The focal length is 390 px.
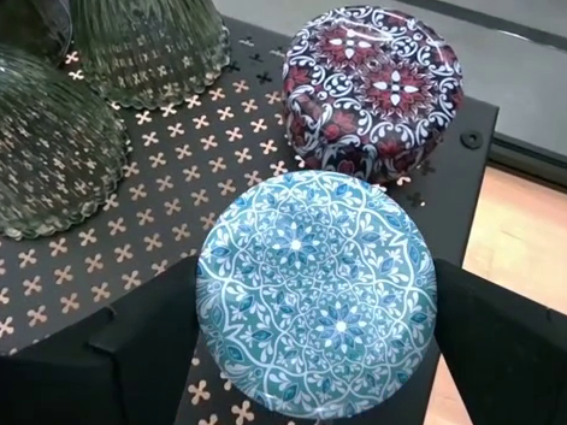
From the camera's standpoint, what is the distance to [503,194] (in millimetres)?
312

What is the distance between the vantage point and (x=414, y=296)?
0.097 metres

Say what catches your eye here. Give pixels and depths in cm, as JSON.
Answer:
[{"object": "purple-speckled holder", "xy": [372, 83], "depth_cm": 12.9}, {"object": "blue patterned round holder", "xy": [314, 291], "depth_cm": 9.8}]

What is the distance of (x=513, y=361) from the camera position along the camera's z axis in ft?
0.235

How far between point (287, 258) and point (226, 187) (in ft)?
0.222

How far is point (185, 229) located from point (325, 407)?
86 mm

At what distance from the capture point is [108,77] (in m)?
0.163

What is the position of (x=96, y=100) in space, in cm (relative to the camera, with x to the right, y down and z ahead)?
(-7.3, -4.4, 15.2)

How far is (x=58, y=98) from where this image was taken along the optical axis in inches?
5.18

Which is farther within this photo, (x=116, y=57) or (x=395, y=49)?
(x=116, y=57)

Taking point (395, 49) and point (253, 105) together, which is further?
point (253, 105)

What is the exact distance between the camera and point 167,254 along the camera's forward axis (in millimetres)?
148

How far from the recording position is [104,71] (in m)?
0.162

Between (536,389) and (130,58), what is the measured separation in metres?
0.167

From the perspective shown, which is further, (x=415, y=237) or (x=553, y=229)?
(x=553, y=229)

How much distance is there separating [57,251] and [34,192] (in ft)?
0.083

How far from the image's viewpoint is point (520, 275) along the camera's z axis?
0.943 feet

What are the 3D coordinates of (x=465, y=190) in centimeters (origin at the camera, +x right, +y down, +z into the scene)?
(7.4, -0.9, 15.9)
